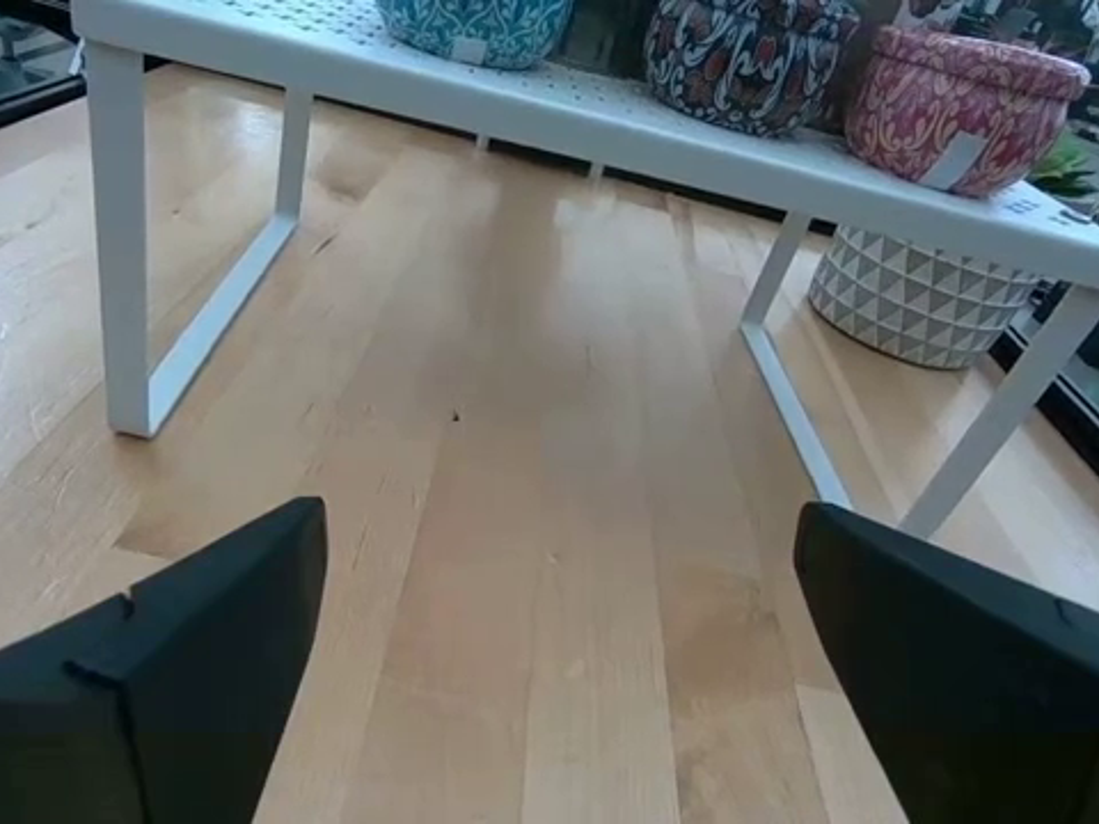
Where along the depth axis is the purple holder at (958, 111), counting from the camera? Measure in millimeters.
212 millimeters

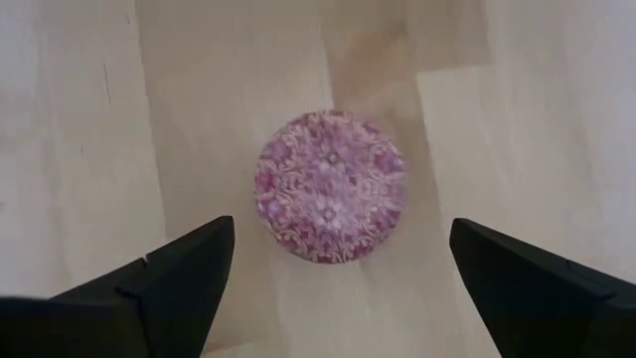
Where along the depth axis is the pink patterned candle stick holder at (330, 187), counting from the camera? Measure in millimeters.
132 millimeters

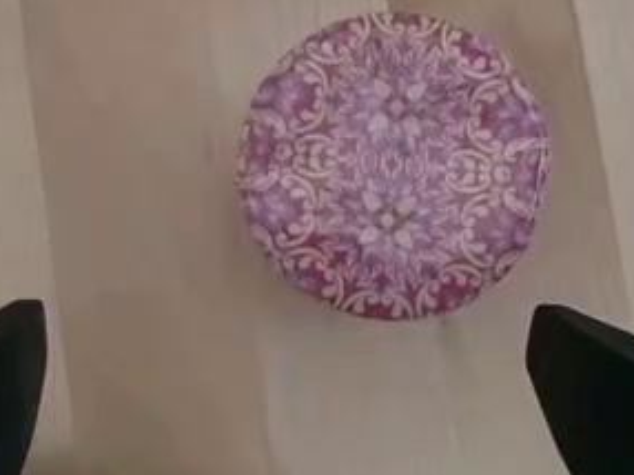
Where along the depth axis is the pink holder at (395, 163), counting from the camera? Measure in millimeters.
144 millimeters

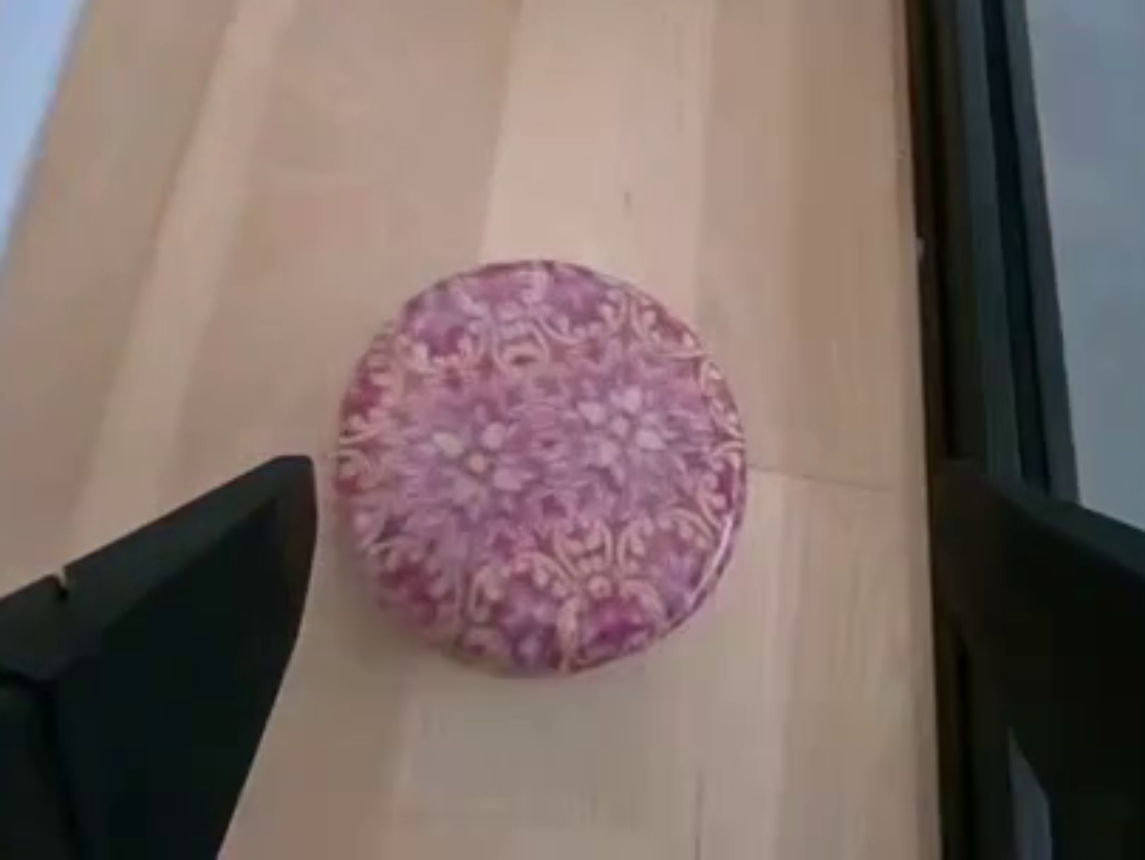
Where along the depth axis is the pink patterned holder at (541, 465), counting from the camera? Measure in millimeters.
136 millimeters

